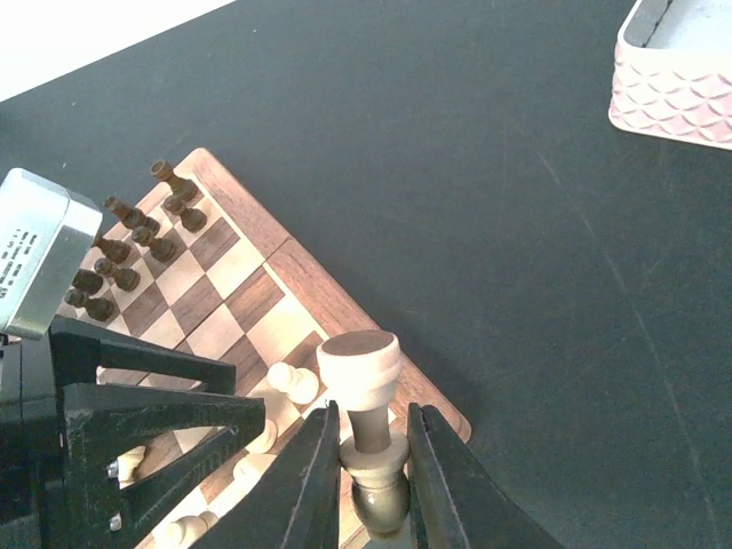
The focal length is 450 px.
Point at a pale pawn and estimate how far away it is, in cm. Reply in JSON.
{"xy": [299, 383], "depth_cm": 20.1}
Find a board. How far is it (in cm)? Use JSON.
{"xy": [240, 280], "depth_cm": 26.3}
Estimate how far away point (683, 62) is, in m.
0.19
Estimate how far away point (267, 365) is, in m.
0.23
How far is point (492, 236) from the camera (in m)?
0.24
